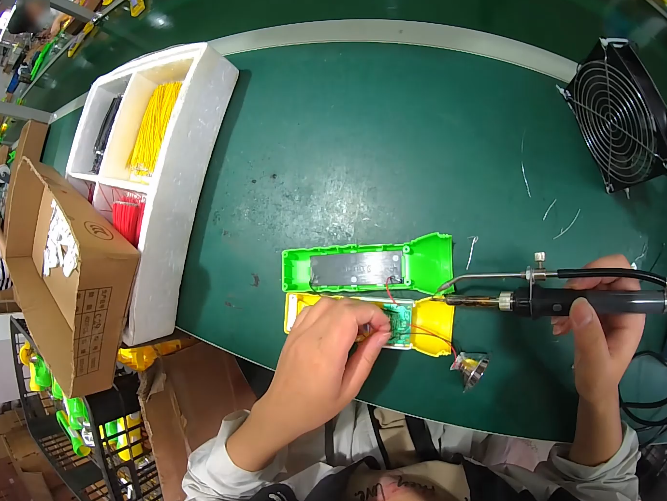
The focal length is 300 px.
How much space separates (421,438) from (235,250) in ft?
1.116

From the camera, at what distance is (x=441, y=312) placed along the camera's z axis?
25.8 centimetres

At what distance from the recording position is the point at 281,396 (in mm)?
212

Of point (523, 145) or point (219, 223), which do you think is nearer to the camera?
point (523, 145)

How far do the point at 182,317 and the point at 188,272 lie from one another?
2.52 inches

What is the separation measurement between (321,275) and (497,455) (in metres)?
0.352

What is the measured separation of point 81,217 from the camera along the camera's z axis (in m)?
0.242

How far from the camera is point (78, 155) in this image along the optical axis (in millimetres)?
359

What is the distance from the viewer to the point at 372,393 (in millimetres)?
280

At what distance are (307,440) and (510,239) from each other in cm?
40.0

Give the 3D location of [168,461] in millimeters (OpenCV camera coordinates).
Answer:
(-261, 341, 332)

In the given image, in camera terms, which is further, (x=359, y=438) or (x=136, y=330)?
(x=359, y=438)

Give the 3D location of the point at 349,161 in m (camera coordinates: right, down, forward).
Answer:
(0.018, -0.091, 0.294)

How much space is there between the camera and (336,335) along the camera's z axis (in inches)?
7.75

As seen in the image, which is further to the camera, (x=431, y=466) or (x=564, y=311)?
(x=431, y=466)

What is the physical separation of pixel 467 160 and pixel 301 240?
189 mm

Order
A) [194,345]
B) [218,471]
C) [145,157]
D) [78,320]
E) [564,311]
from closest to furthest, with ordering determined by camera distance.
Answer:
[564,311] → [78,320] → [218,471] → [145,157] → [194,345]

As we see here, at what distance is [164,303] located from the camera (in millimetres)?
326

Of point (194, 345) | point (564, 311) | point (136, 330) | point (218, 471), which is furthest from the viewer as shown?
point (194, 345)

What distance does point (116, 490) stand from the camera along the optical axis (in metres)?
0.250

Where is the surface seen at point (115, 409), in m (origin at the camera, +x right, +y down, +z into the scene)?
(-0.322, 0.234, 0.304)

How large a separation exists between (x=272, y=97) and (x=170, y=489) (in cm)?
62.5

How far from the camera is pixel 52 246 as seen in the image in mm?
342
